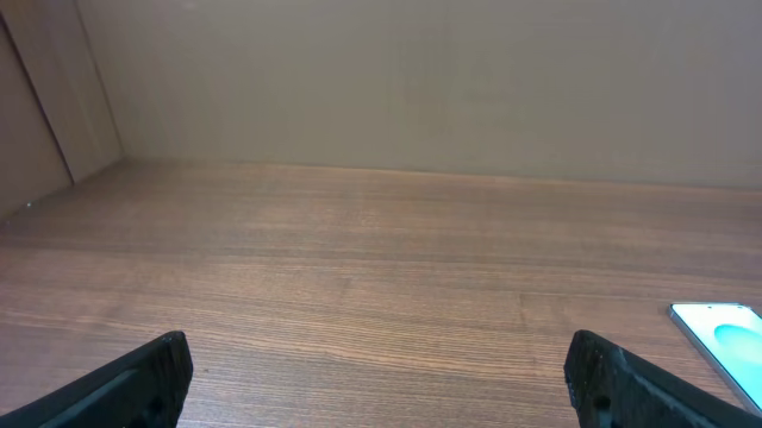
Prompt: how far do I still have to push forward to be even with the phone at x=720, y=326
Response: Approx. 18.0 cm

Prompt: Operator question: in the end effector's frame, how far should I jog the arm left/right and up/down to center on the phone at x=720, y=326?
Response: Right by 28.9 cm, then down by 15.6 cm

